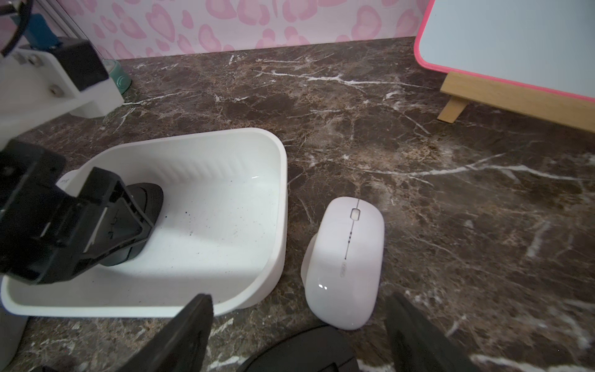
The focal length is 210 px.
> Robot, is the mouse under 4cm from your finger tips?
no
